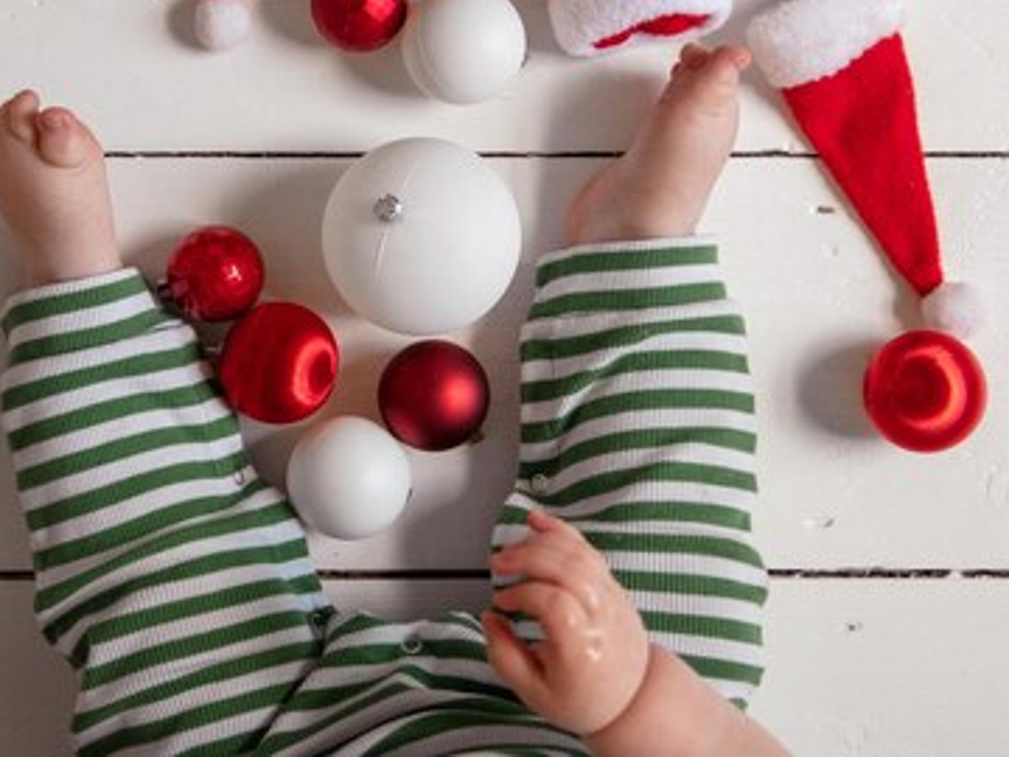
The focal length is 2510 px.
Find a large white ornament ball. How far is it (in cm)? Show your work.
Pixel: (421, 236)
Edges: (337, 183), (505, 290)
Span in the image = √((505 − 337)² + (290 − 183)²) = 199 px
Real span ≈ 9.2 cm
Depth = focal length × real span ÷ span in the image = 2510 × 9.2 ÷ 199 = 116.0 cm
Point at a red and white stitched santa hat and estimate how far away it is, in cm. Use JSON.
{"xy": [864, 119], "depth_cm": 124.5}
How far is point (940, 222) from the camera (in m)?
1.255
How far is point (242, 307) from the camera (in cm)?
121.5
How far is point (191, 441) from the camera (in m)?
1.202
